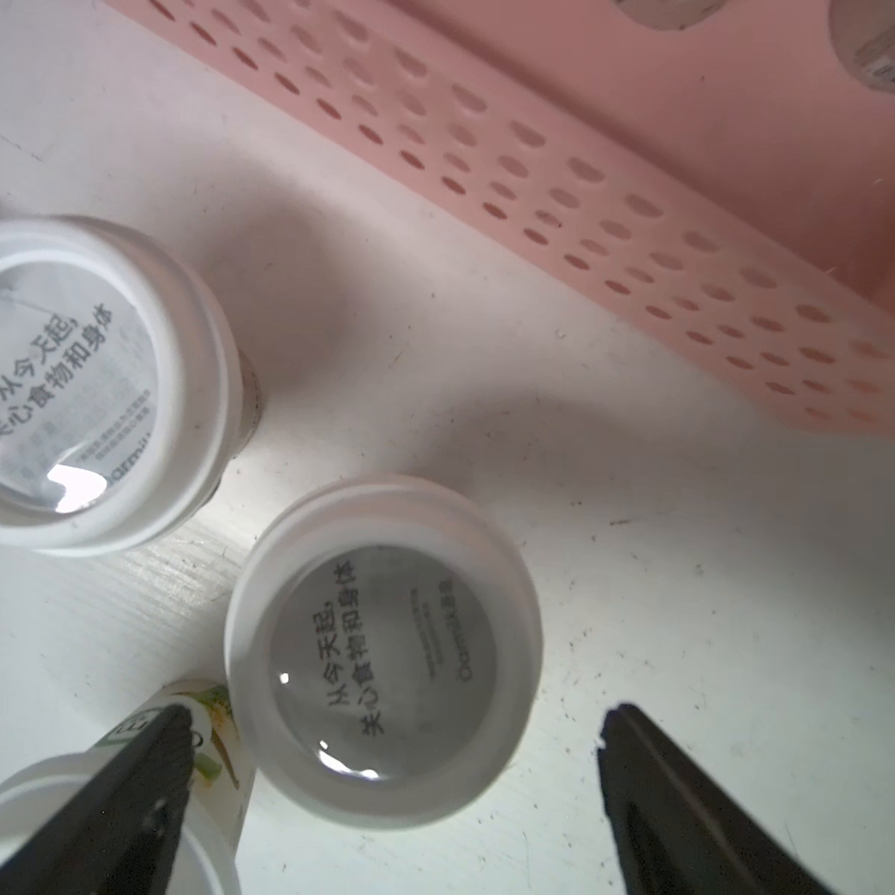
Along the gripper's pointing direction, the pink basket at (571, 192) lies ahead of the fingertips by 69 millimeters.
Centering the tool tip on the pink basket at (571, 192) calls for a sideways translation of 41 millimeters right.
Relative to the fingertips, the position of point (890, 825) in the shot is lower.
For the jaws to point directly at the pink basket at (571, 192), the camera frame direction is up.
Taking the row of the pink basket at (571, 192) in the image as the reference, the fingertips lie below it.
